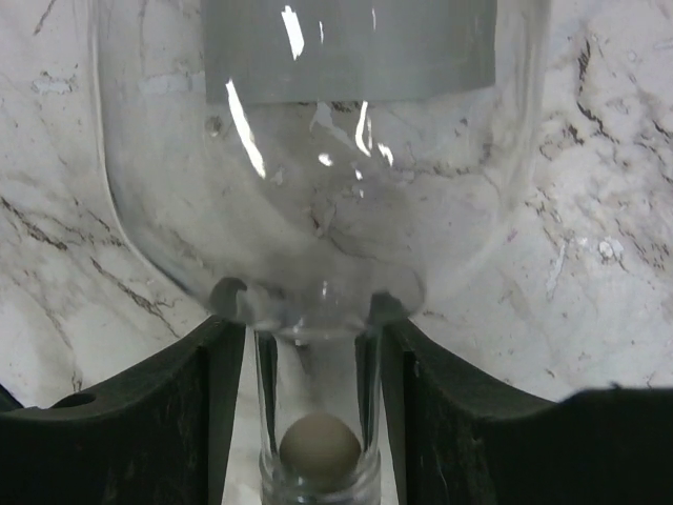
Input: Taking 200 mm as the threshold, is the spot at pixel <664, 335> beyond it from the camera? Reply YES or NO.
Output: NO
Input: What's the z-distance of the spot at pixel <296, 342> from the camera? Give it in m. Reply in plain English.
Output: From the viewpoint of this photo, the spot at pixel <296, 342> is 0.166 m away.
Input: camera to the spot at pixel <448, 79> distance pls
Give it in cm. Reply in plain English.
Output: The range from the camera to the spot at pixel <448, 79> is 13.5 cm.
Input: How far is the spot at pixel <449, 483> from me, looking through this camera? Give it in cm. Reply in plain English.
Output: The spot at pixel <449, 483> lies at roughly 6.3 cm from the camera.
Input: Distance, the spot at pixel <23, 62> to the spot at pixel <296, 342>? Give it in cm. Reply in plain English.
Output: The spot at pixel <296, 342> lies at a distance from the spot at pixel <23, 62> of about 13.6 cm.
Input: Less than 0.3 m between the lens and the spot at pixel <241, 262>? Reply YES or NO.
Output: YES
